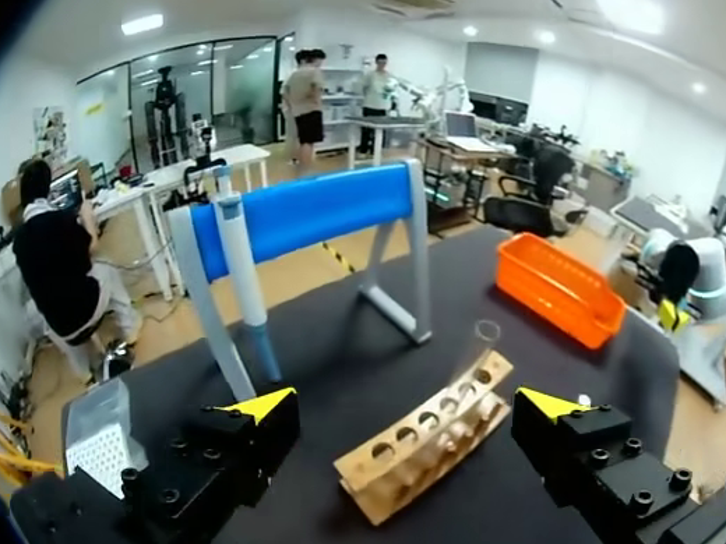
Input: In terms of distance to the camera, which is greater: the surface at (x=398, y=237) or the orange bin at (x=557, y=292)?
Output: The surface at (x=398, y=237), by depth.
Input: Find the depth of the surface at (x=486, y=148). Roughly is fine.
Output: The camera is 2.0 meters from the surface at (x=486, y=148).
Input: Give me the depth of the surface at (x=531, y=108). Roughly is fine.
Output: About 4.2 meters.
Input: Is the rack at (x=425, y=440) at less than 0.2 meters from the camera? Answer yes or no.
Output: No.
Input: Where along the depth axis is the surface at (x=342, y=101), counting from the camera? Roughly is fine.
Output: Roughly 4.1 meters.
